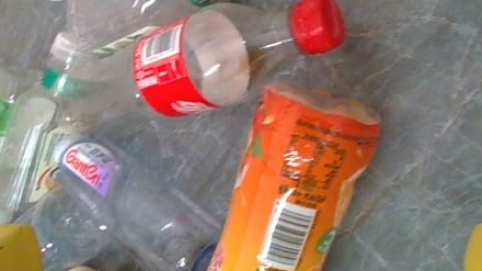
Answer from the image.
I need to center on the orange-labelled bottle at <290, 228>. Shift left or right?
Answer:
right
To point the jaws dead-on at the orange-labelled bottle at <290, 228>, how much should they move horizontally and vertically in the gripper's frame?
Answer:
1.8 centimeters to the right, then 7.6 centimeters down
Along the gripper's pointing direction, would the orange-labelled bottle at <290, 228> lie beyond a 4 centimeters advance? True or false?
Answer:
True
